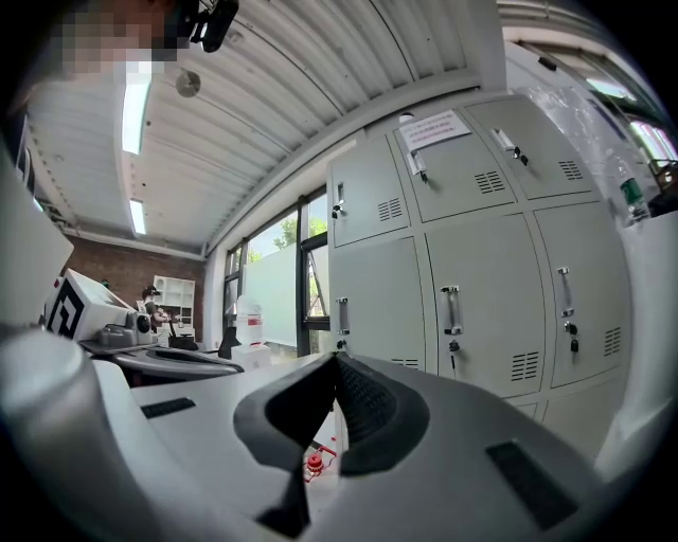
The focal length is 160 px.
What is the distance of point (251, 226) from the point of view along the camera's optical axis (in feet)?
7.99

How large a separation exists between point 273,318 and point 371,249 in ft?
6.24

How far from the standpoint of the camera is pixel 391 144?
47.0 cm

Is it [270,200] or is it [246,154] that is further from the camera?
[270,200]

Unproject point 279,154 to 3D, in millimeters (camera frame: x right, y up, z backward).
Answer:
(-686, 1398, -1549)

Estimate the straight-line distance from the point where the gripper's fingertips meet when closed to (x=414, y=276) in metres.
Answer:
0.34

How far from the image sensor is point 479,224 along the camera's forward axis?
0.30m

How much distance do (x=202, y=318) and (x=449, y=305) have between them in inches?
185.52

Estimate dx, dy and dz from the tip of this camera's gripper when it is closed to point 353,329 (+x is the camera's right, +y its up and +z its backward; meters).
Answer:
(0.050, -0.107, -0.333)

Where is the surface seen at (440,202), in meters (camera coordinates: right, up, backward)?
(0.271, 0.189, -0.363)

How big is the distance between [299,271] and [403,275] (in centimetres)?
137.9

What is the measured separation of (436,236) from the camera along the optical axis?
36.0cm

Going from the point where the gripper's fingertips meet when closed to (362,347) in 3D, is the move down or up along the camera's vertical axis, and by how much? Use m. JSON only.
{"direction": "down", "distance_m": 0.152}

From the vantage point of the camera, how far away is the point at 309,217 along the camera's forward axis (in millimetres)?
1831

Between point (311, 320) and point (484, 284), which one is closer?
point (484, 284)

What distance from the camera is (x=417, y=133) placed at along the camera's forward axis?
1.355 ft

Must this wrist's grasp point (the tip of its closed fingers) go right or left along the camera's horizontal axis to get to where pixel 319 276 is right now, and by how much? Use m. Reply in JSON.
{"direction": "left", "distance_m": 0.189}

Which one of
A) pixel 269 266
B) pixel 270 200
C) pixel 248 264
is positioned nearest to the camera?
pixel 270 200

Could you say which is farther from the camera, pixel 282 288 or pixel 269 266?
pixel 269 266

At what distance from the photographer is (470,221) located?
31.3 cm

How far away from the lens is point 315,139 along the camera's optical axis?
1336 mm

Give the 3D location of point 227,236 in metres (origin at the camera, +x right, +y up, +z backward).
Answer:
(-2.181, 0.732, -2.746)

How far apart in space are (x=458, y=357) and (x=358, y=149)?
2.527 ft

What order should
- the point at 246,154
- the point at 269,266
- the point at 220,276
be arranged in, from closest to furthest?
the point at 246,154
the point at 269,266
the point at 220,276

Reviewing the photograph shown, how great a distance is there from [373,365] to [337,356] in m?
0.03

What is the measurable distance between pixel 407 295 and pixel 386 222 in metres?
0.22

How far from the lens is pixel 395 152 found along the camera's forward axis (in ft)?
1.50
